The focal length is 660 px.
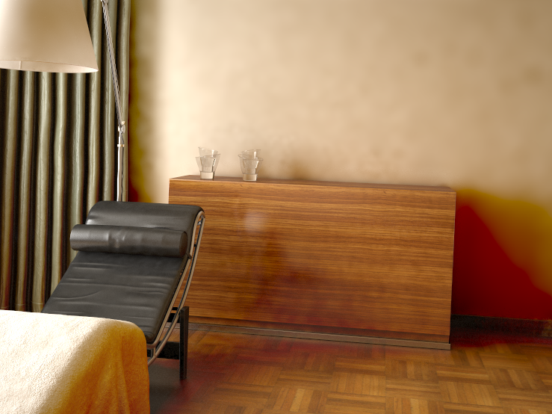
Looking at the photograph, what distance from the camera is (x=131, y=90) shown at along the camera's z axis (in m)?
4.39

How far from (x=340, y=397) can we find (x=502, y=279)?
1587 millimetres

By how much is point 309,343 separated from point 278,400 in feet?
2.76

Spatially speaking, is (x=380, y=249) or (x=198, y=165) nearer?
(x=380, y=249)

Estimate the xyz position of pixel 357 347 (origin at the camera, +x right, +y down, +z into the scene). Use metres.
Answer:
(0.46, 0.79, 3.78)

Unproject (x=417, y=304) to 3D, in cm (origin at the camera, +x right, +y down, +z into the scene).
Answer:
(81, 55, 378)

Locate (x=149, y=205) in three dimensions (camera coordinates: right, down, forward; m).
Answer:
(-0.65, -0.01, 3.45)

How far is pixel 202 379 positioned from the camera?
127 inches

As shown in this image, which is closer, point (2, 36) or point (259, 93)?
point (2, 36)

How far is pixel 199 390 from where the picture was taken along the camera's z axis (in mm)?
3108

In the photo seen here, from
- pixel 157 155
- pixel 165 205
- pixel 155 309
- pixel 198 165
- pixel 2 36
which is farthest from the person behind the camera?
pixel 157 155

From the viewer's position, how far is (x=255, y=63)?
4.23m

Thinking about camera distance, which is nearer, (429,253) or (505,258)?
(429,253)

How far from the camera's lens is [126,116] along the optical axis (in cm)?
418

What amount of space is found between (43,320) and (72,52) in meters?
0.96

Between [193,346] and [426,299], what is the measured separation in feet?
4.37

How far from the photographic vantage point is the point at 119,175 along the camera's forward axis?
3711mm

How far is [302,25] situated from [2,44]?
224 cm

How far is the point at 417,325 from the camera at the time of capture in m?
3.79

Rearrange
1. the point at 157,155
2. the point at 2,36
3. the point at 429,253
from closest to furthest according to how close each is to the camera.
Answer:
the point at 2,36 → the point at 429,253 → the point at 157,155

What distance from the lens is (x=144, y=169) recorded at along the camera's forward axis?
443 centimetres

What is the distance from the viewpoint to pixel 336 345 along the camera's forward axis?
381cm

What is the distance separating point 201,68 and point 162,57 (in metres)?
0.28
